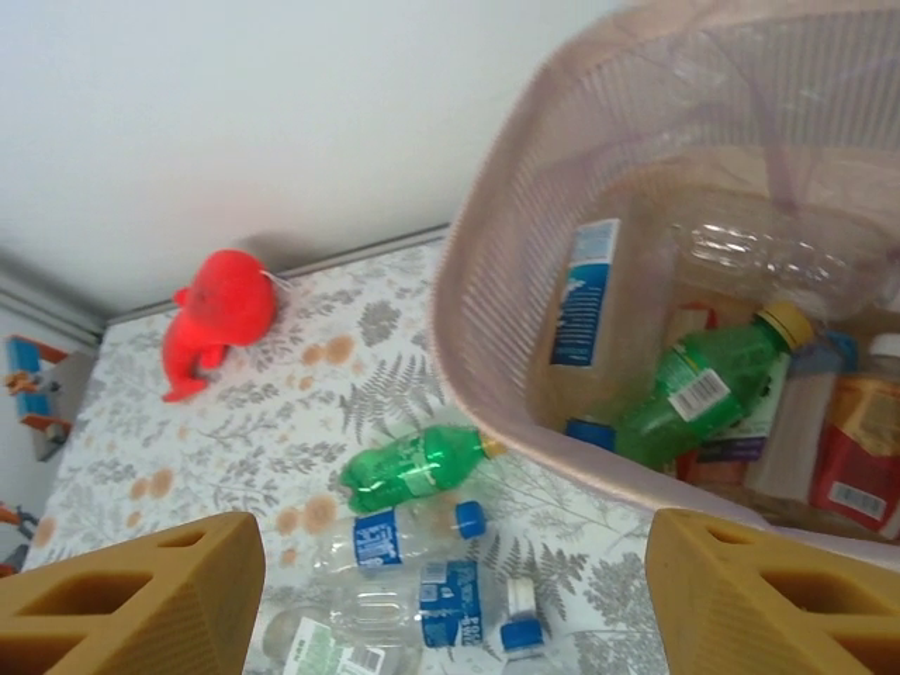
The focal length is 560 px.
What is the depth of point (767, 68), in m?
0.287
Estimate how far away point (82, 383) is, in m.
0.942
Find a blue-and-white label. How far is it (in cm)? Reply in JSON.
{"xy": [584, 301], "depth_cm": 32.2}
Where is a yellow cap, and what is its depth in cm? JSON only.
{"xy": [791, 325], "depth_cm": 33.1}
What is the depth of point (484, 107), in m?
0.571
